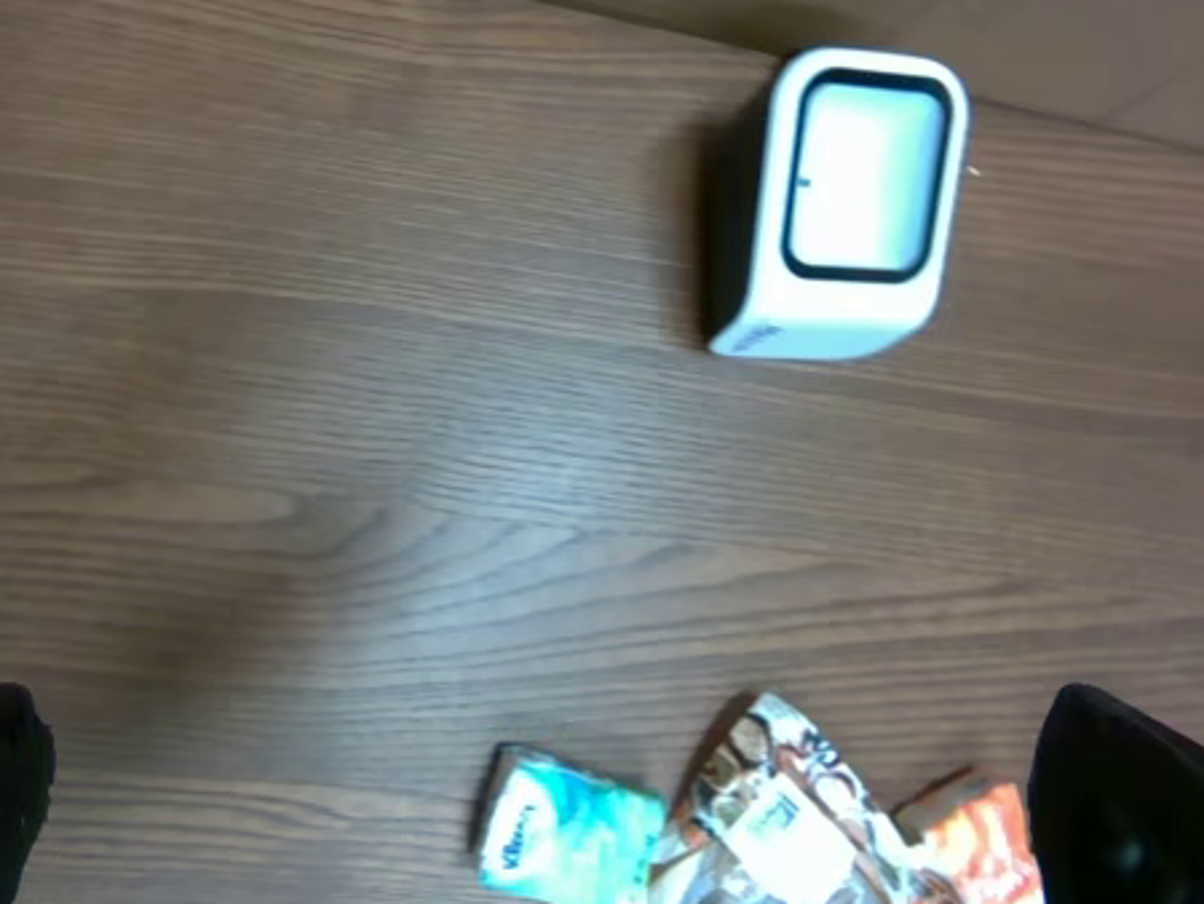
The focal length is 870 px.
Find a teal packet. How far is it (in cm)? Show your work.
Position in the image: (568, 822)
Edge pixels: (484, 812), (650, 854)
Apparent size = √((650 - 484)² + (854 - 812)²) = 171 px
Physical size ≈ 7.3 cm
Depth = focal length · physical size / apparent size = 870 · 7.3 / 171 = 37.1 cm
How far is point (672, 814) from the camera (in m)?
0.39
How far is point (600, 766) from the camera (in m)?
0.40
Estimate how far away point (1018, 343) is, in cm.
45.9
